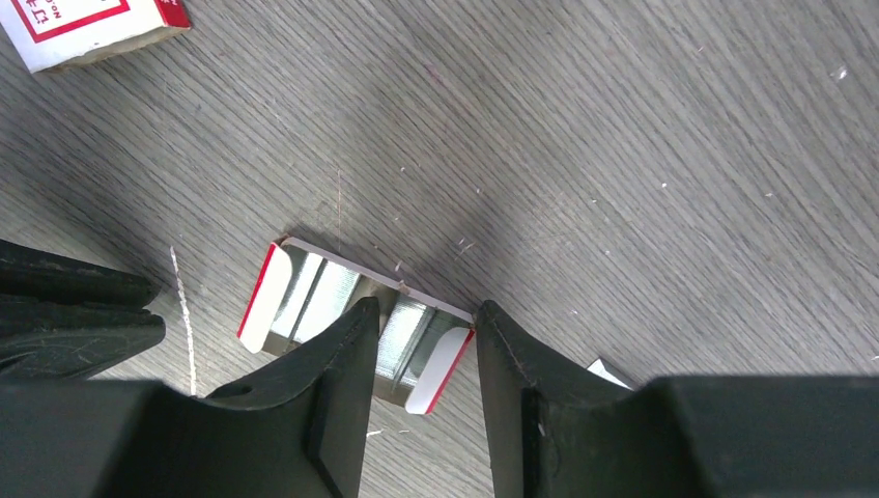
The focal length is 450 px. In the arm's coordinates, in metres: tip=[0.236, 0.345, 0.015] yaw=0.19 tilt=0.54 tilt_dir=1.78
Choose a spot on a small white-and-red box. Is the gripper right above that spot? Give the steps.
Small white-and-red box: pixel (65, 33)
Spot straight below the gripper: (425, 308)
Gap right in the picture: about -0.087 m
Gap up in the picture: about 0.082 m
Picture right, in the arm's axes = (cos(yaw), sin(yaw)) = (cos(0.19), sin(0.19)) = (0.982, 0.189)
Picture up, in the arm's axes = (-sin(yaw), cos(yaw)) = (-0.189, 0.982)
Move = gap right * picture right + gap up * picture up = -0.087 * (0.982, 0.189) + 0.082 * (-0.189, 0.982) = (-0.101, 0.064) m
Goal = tip + move = (0.236, 0.345) + (-0.101, 0.064) = (0.135, 0.409) m
Length of the move = sqrt((-0.101)^2 + 0.064^2) = 0.120 m
Lined up (within 0.02 m)? 0.120 >= 0.02, so no
